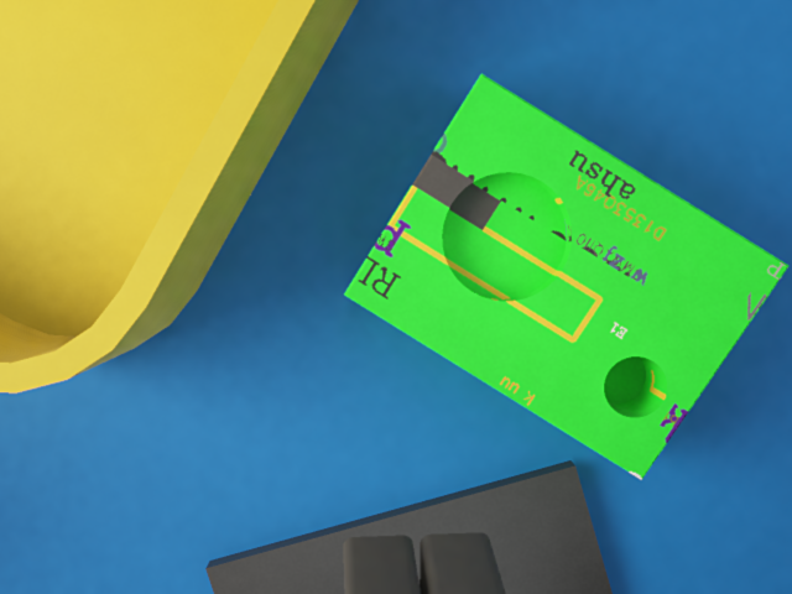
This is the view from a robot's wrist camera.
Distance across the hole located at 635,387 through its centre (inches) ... 0.5
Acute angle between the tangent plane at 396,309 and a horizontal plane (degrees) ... 0
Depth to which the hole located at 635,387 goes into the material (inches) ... 0.5
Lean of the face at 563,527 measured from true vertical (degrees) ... 90
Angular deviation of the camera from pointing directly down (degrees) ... 5
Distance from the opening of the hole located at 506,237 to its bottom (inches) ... 0.2
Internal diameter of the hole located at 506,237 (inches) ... 1.1
